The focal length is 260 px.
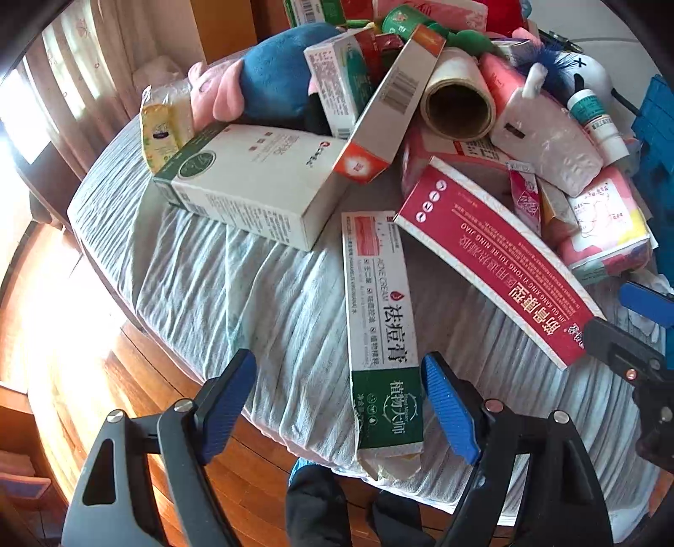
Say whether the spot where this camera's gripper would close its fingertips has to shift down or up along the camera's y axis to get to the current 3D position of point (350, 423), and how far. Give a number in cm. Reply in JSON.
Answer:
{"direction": "down", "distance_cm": 3.4}

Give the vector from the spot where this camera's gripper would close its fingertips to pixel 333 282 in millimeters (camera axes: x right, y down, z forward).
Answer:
(-1, -35, 15)

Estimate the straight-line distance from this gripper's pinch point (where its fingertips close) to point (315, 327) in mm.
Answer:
16

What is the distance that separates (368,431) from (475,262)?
94 millimetres

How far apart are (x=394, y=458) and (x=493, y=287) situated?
0.095m

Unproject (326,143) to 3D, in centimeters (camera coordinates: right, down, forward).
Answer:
(-0.6, -9.3, 15.3)

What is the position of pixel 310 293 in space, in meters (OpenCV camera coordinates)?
(-0.014, 0.006, 0.143)

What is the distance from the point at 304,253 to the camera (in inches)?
6.09

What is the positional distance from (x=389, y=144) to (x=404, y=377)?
10.7 centimetres

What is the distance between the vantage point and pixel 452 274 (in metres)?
0.143

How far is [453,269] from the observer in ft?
0.473

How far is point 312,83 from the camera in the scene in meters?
0.136

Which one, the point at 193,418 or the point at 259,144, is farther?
the point at 259,144

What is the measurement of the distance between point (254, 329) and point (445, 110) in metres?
0.173

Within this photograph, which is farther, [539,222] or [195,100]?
[195,100]

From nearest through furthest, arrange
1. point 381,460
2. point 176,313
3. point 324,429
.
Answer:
point 381,460
point 324,429
point 176,313

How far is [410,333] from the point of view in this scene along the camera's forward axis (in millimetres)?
110

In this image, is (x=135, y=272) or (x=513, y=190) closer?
(x=513, y=190)

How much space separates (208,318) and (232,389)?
0.068m

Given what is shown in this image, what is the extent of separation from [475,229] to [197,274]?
0.538 ft

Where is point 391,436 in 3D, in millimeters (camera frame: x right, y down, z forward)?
(23, 63, 91)

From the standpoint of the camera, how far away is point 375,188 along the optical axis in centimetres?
17.4

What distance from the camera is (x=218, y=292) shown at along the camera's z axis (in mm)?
146

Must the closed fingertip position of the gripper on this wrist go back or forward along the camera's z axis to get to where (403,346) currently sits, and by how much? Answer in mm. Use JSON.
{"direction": "back", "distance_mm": 23}

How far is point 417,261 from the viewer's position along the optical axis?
0.147 metres

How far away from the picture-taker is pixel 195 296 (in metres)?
0.146

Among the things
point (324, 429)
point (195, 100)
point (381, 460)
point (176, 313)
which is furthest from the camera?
point (195, 100)
